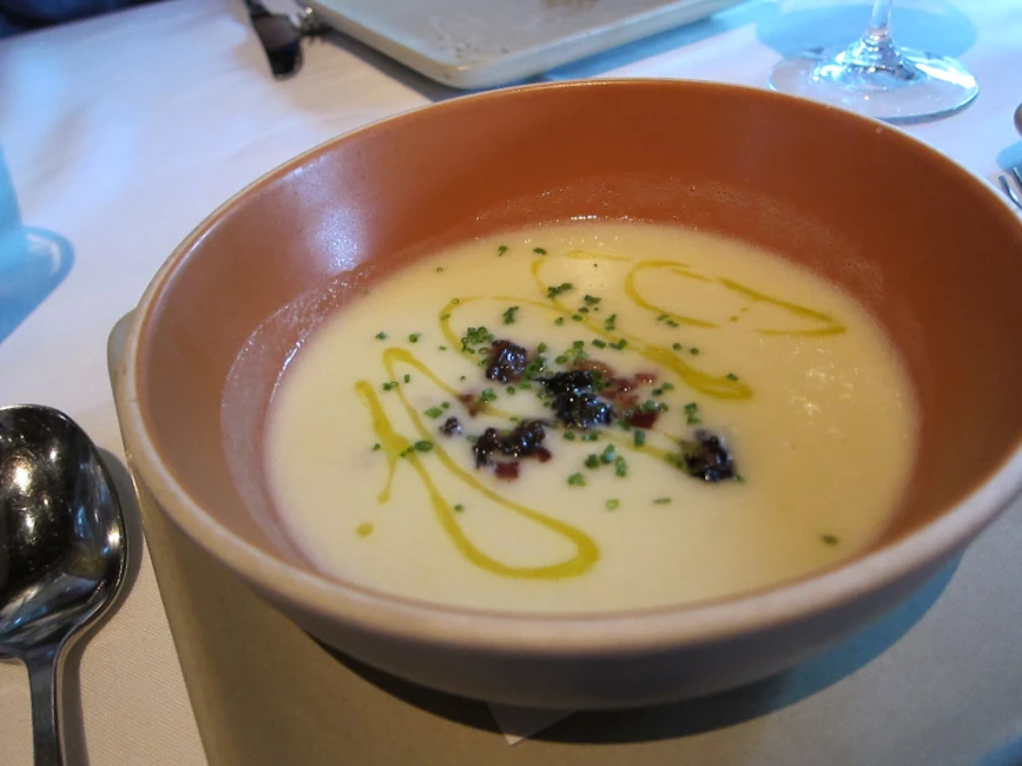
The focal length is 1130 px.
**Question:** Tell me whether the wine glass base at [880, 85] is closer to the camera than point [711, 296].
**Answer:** no

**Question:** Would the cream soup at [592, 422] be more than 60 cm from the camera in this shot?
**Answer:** no

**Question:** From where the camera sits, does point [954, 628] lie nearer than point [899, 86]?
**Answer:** yes

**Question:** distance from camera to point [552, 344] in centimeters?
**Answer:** Approximately 28.7 cm.

